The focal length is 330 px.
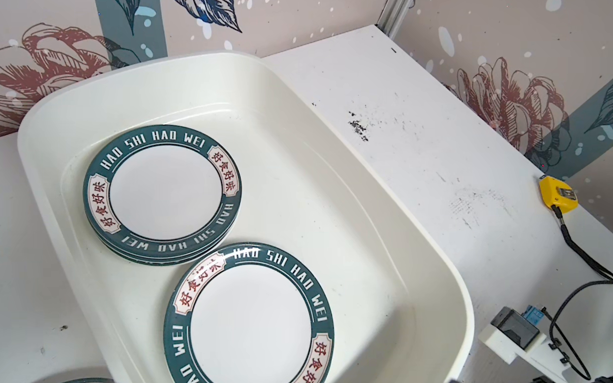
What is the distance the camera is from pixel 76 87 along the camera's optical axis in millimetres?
360

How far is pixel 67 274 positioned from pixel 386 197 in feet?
1.111

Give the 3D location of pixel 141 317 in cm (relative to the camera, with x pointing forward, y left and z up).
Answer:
(32.9, 17.1, -12.2)

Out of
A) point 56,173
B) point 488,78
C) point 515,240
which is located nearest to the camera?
point 56,173

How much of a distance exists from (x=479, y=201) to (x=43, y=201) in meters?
0.608

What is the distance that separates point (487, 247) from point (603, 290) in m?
0.197

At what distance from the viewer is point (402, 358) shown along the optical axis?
1.253 ft

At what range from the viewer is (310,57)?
0.684 metres

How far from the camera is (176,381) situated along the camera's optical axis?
0.296 m

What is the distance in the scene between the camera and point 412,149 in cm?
61.5

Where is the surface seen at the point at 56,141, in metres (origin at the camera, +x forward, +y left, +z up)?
(0.354, 0.280, 0.052)

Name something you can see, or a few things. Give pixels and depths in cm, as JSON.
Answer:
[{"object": "single plate", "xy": [249, 332], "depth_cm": 35.1}]

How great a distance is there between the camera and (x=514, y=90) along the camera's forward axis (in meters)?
0.729

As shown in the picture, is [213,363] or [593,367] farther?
[593,367]

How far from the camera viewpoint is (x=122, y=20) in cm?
43.6

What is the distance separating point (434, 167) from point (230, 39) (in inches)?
16.21

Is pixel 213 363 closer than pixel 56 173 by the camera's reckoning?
Yes

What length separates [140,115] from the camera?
0.435 metres
